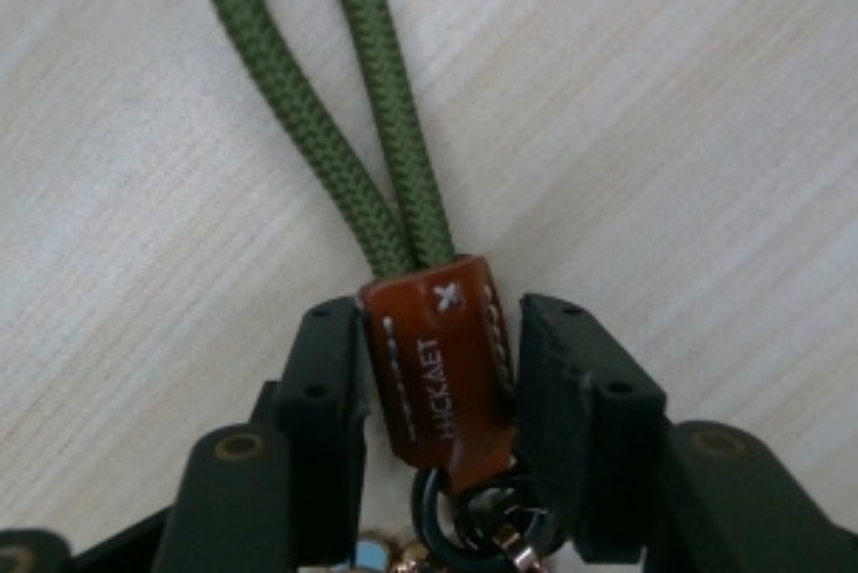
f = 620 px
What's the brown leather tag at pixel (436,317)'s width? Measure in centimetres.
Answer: About 2 centimetres.
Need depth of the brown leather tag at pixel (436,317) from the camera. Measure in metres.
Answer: About 0.09 metres.
